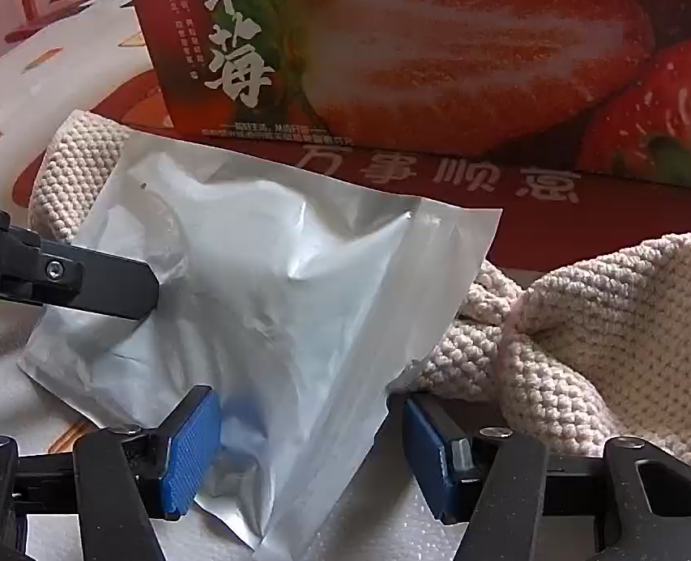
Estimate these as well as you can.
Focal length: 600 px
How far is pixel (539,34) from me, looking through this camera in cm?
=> 22.5
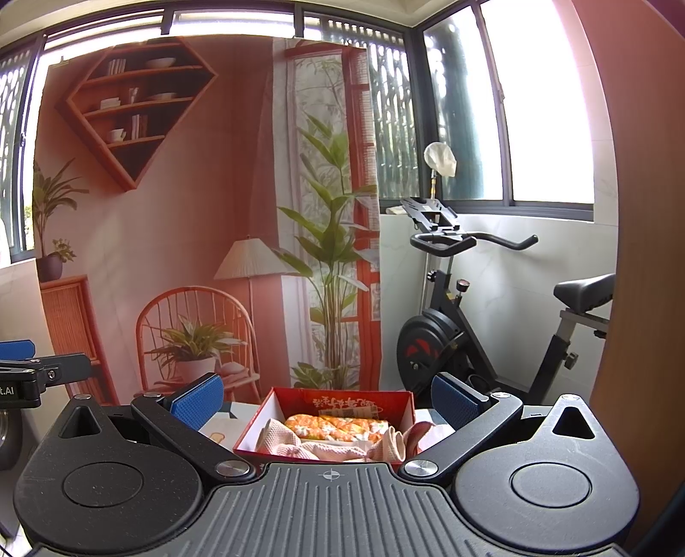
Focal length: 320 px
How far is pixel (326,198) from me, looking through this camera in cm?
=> 113.8
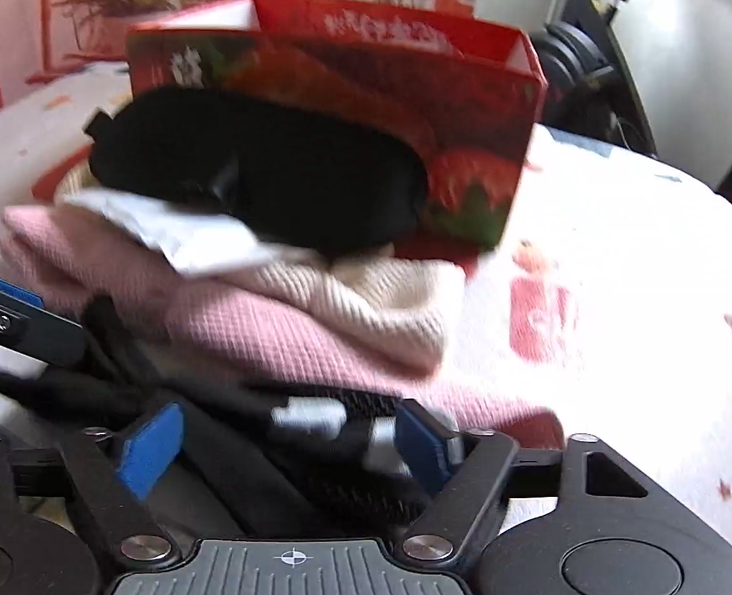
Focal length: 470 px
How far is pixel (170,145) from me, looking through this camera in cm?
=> 28.4
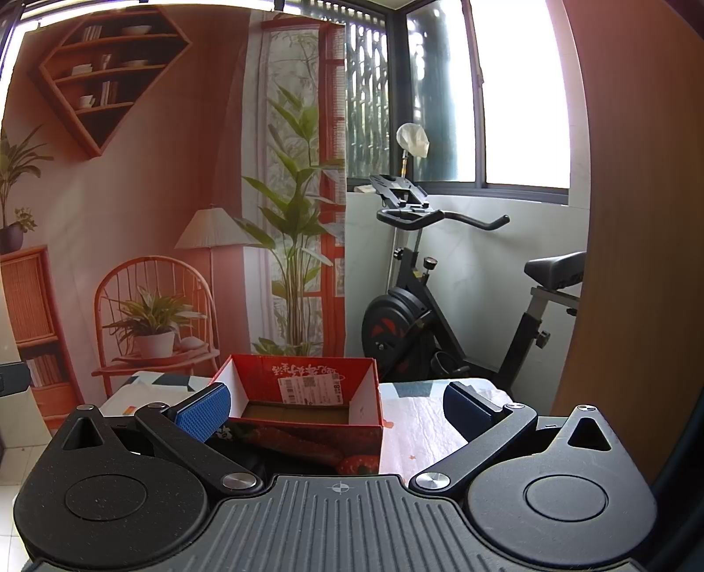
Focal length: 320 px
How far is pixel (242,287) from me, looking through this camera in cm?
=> 113.2
